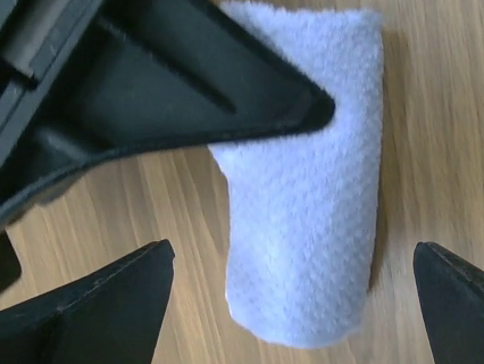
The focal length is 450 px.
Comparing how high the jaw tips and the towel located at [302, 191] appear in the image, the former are lower.
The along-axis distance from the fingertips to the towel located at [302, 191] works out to 2.7 cm.
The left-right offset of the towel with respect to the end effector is 0.3 cm right.
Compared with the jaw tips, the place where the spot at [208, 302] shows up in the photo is lower.
